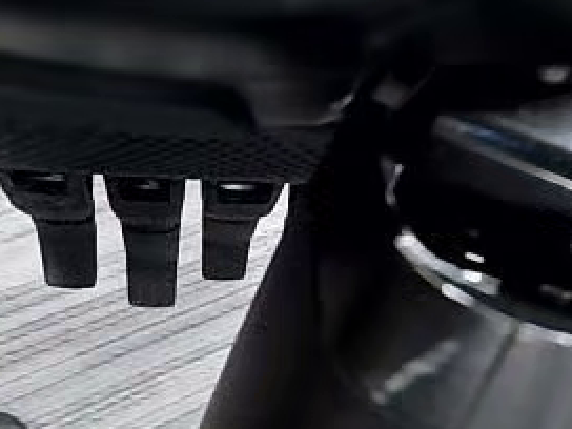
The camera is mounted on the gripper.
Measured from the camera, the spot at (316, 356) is 6.4 cm away.
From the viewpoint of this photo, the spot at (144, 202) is 14.3 cm away.
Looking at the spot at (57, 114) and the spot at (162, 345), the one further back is the spot at (162, 345).
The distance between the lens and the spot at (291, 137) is 7.1 cm.
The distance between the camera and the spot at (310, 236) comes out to 6.7 cm.
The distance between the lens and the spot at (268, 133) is 7.0 cm.
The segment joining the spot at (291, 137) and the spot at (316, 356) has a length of 2.4 cm.
